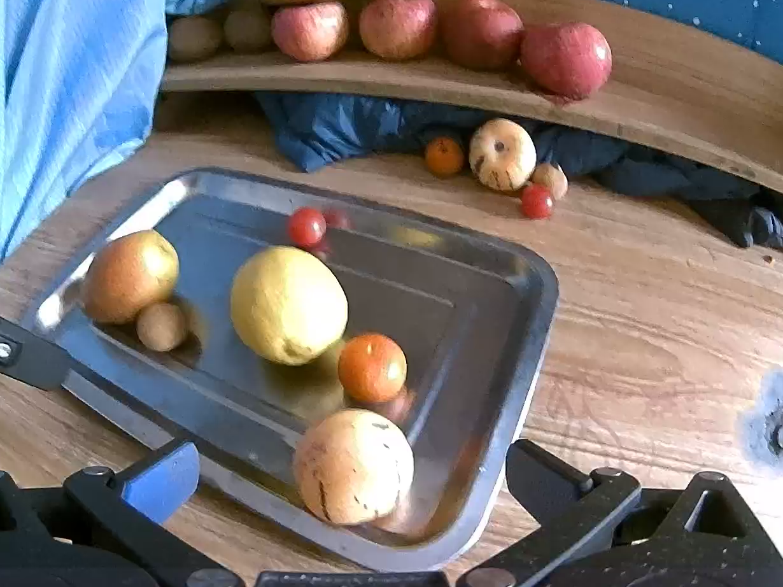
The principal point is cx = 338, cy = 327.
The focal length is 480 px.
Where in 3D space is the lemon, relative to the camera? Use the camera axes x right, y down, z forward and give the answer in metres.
(-0.028, -0.010, 0.208)
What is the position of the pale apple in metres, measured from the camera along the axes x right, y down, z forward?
(0.102, -0.118, 0.298)
